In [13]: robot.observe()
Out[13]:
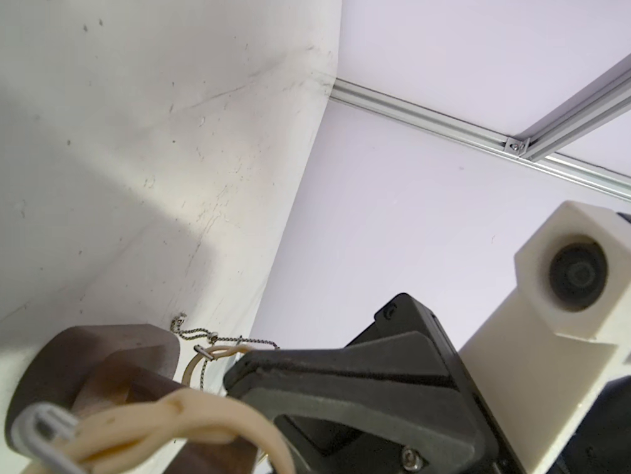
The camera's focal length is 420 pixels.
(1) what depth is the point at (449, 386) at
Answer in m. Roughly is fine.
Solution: 0.15 m
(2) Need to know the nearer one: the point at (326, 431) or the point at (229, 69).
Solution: The point at (326, 431)
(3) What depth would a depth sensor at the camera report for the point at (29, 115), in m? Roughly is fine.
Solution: 0.11 m
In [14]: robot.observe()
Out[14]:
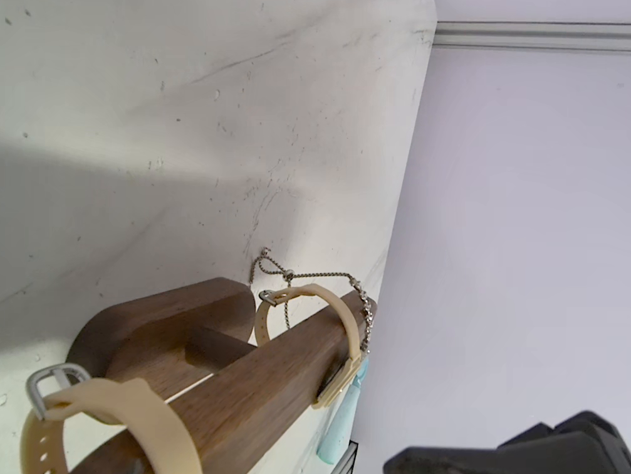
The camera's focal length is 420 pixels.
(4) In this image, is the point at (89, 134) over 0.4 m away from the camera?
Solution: Nope
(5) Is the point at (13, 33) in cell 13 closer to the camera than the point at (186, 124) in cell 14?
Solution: Yep
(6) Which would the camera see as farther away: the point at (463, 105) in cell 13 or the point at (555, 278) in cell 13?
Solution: The point at (463, 105) in cell 13
